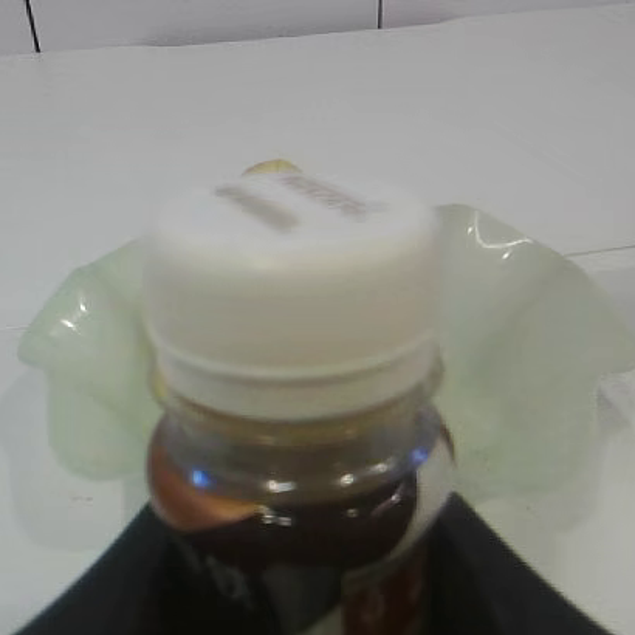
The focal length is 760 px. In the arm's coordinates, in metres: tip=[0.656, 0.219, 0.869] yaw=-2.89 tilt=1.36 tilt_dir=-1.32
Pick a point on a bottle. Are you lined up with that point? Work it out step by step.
Bottle: pixel (291, 449)
Going straight down, the gripper lands: below the picture
Gap right in the picture ≈ -0.002 m
Gap up in the picture ≈ -0.015 m, ignoring height (the point only appears above the landing spot because of the viewpoint)
Picture right, in the arm's axes = (cos(yaw), sin(yaw)) = (cos(-2.89), sin(-2.89)) = (-0.969, -0.249)
Picture up, in the arm's axes = (-sin(yaw), cos(yaw)) = (0.249, -0.969)
Move = gap right × picture right + gap up × picture up = -0.002 × (-0.969, -0.249) + (-0.015) × (0.249, -0.969) = (-0.002, 0.015) m
Target = tip + move = (0.656, 0.219) + (-0.002, 0.015) = (0.654, 0.234) m
Distance to move = √((-0.002)² + 0.015²) = 0.015 m
Lined up (within 0.02 m)? 0.015 < 0.02, so yes
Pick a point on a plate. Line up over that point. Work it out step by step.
Plate: pixel (524, 387)
Going straight down, the gripper lands: below the picture
Gap right in the picture ≈ 0.086 m
Gap up in the picture ≈ 0.155 m
Picture right, in the arm's axes = (cos(yaw), sin(yaw)) = (cos(-2.89), sin(-2.89)) = (-0.969, -0.249)
Picture up, in the arm's axes = (-sin(yaw), cos(yaw)) = (0.249, -0.969)
Move = gap right × picture right + gap up × picture up = 0.086 × (-0.969, -0.249) + 0.155 × (0.249, -0.969) = (-0.045, -0.172) m
Target = tip + move = (0.656, 0.219) + (-0.045, -0.172) = (0.611, 0.047) m
Distance to move = √((-0.045)² + (-0.172)²) = 0.178 m
Lined up already (within 0.02 m)? 0.178 ≥ 0.02, so no
